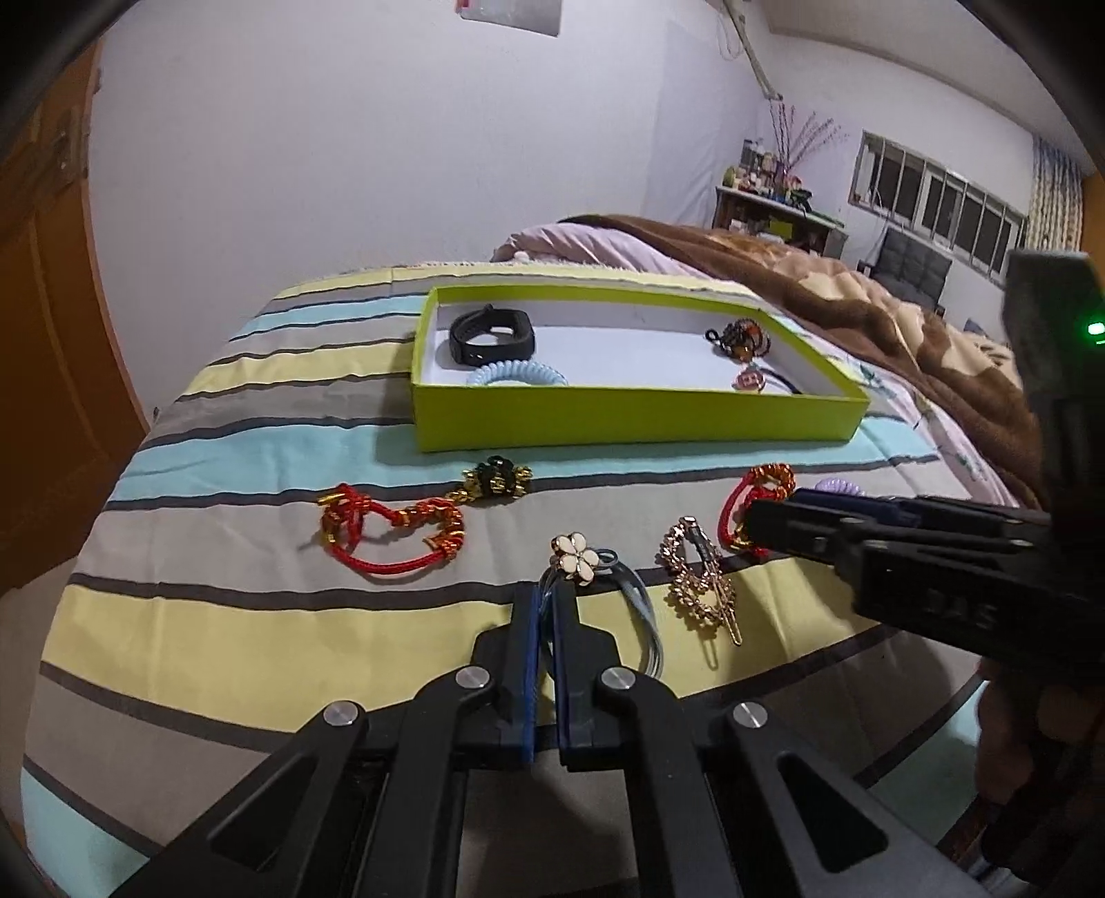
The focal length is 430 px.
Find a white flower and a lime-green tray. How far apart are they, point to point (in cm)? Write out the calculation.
White flower: at (577, 559), depth ≈ 13.0 cm
Lime-green tray: at (454, 416), depth ≈ 17.8 cm
Difference across the image ≈ 7.2 cm
Depth difference = 17.8 - 13.0 = 4.8 cm
Straight-line distance = √(difference across the image² + depth difference²) = √(7.2² + 4.8²) = 8.7 cm
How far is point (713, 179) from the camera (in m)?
1.810
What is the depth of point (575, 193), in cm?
138.2
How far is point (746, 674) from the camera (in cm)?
12.2
